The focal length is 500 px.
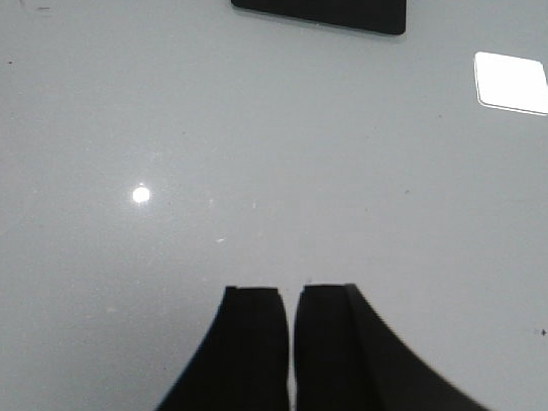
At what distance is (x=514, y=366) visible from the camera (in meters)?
0.303

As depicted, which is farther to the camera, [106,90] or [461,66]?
[461,66]

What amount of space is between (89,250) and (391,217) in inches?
7.98

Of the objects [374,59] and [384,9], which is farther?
[384,9]

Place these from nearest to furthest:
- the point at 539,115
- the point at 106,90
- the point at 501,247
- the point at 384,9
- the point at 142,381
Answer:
the point at 142,381, the point at 501,247, the point at 106,90, the point at 539,115, the point at 384,9

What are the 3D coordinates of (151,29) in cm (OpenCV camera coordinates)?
(-10.6, -15.2, 42.9)

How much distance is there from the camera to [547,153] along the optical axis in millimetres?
393

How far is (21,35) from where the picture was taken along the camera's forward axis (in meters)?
0.412

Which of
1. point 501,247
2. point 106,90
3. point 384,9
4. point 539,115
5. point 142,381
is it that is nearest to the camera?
point 142,381

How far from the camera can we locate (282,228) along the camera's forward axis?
0.338 m

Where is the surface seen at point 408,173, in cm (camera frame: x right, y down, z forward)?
(10.1, -2.4, 37.2)

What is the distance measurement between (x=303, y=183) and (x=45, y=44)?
0.798ft

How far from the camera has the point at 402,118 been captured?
400 millimetres

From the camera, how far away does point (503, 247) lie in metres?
0.345

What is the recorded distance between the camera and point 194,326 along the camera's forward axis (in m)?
0.299

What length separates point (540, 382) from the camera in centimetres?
29.9

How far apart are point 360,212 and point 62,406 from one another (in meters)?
0.216

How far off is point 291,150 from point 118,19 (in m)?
0.200

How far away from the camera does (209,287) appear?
0.312 meters

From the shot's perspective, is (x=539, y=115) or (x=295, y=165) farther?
(x=539, y=115)

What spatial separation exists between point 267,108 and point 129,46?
130 mm

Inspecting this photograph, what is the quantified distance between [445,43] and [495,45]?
4.7 centimetres

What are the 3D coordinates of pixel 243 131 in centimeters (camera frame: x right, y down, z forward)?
(-2.3, -5.7, 37.9)
